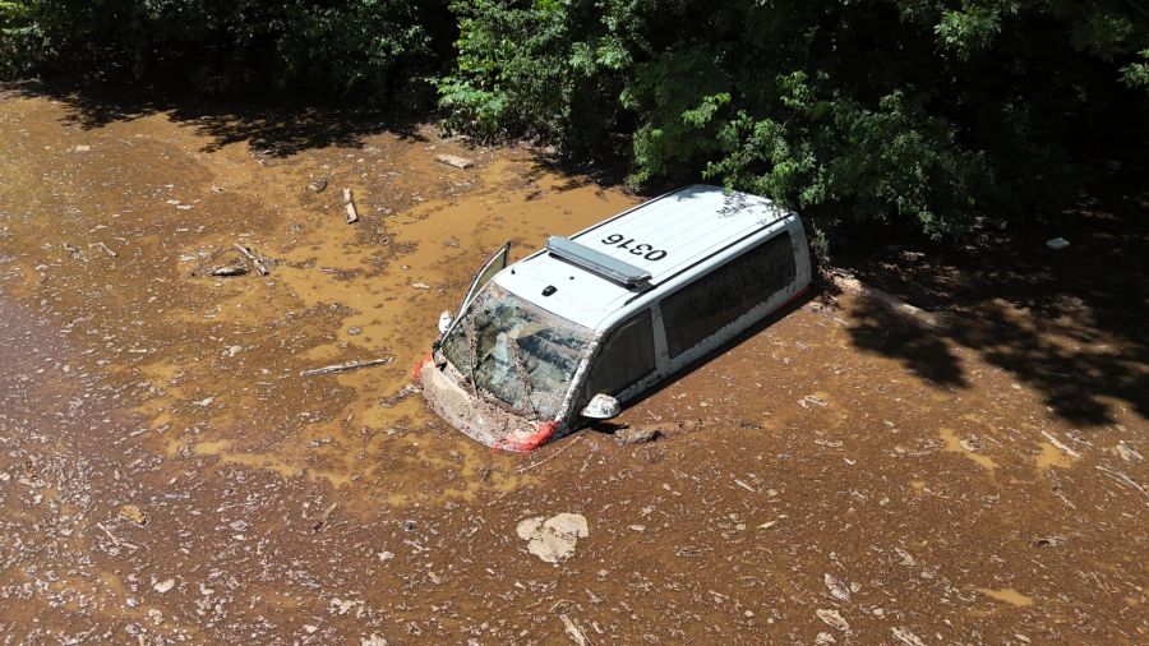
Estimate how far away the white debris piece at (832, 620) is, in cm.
569.5
